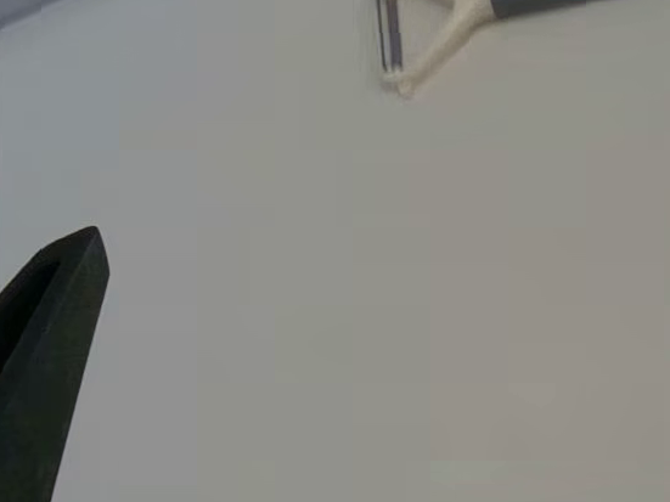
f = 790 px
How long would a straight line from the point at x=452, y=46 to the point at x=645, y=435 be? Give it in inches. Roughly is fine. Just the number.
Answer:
8
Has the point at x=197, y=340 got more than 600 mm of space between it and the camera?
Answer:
No
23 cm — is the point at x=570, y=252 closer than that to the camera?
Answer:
No
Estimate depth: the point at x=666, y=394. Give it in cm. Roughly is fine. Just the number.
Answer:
29
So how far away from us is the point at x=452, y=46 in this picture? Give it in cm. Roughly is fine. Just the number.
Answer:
38
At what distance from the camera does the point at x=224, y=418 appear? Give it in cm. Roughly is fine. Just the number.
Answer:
35
